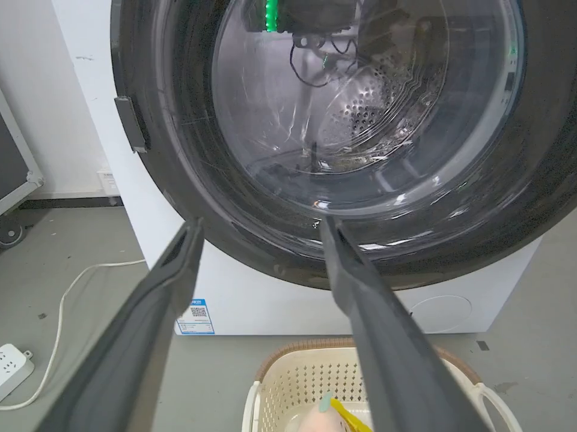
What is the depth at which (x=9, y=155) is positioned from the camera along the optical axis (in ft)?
2.649

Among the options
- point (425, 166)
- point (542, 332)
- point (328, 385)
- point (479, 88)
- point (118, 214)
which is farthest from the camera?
point (118, 214)

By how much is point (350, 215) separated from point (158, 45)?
302mm

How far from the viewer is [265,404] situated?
15.42 inches

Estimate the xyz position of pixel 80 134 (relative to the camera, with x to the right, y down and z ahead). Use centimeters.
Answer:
(-67.8, -26.6, 88.6)

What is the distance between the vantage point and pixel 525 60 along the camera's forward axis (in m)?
0.287

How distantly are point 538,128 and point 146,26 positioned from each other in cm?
40.0

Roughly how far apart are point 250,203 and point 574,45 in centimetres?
35.6

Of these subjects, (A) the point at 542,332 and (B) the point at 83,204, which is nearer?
(A) the point at 542,332

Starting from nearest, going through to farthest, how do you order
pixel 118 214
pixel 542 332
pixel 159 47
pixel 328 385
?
pixel 159 47
pixel 328 385
pixel 542 332
pixel 118 214

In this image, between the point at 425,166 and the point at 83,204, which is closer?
the point at 425,166

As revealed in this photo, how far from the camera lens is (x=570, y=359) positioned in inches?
21.62

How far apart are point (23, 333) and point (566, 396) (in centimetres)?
108.9

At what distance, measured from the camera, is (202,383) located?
52.5cm

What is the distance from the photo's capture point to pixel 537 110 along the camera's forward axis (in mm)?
300

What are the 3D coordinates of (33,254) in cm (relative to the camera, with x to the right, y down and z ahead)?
(-80.2, 12.3, 84.8)

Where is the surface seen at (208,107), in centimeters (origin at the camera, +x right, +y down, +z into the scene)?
(-9.4, -12.5, 32.7)

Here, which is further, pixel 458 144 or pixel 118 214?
pixel 118 214

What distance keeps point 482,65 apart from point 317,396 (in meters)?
0.511

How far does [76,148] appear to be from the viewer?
0.915m

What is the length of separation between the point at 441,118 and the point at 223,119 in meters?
0.271

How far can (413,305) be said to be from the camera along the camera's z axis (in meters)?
0.514

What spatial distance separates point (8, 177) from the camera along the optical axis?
0.808 meters
